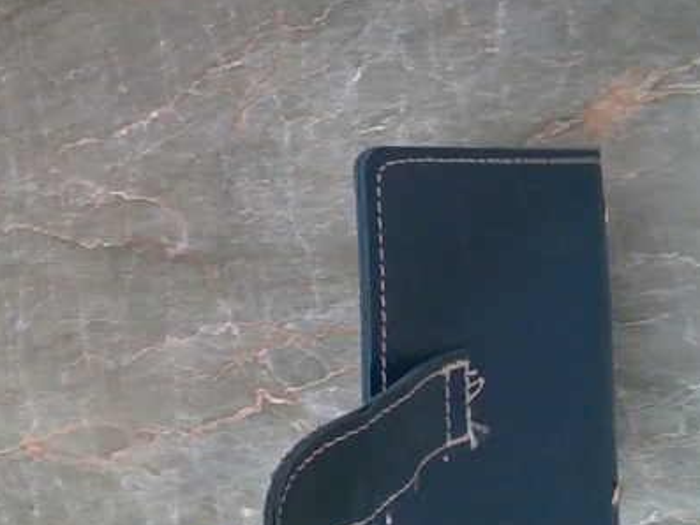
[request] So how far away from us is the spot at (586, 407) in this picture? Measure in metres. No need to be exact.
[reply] Approx. 0.16 m.
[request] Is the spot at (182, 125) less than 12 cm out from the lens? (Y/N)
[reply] N.
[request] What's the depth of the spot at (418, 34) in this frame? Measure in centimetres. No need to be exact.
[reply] Approx. 23 cm.
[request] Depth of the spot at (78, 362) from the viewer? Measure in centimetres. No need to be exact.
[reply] Approx. 29 cm.
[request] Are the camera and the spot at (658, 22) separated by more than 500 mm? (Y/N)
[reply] N.
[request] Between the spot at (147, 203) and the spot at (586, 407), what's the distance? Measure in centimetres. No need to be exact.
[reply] Approx. 18 cm.
